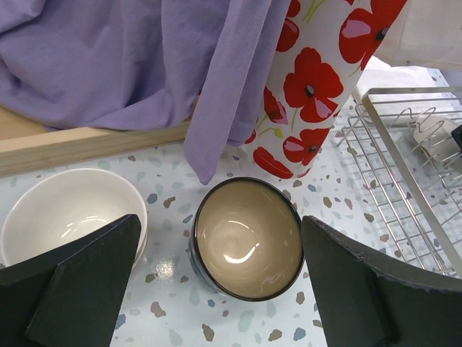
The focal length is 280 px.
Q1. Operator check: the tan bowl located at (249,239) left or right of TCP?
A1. right

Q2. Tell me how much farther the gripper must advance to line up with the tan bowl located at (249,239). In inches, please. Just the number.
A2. 3

